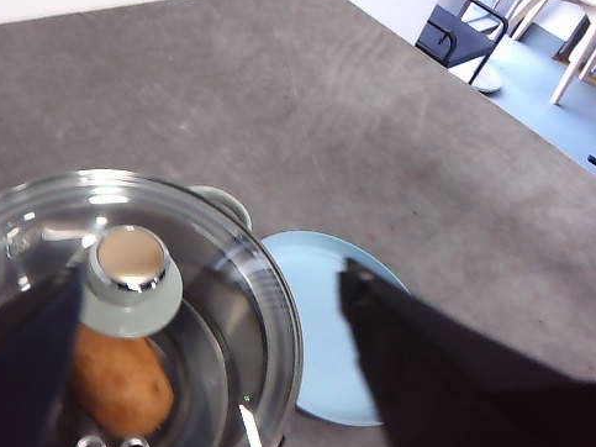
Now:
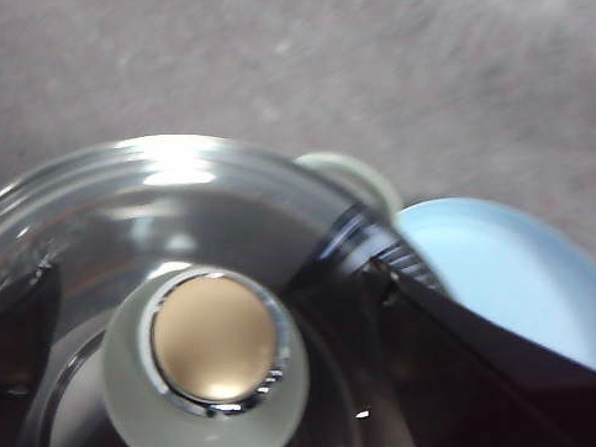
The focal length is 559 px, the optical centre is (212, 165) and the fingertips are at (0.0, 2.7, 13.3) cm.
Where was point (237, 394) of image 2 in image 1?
[143, 281]
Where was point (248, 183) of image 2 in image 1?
[158, 202]
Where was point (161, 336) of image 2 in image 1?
[103, 257]
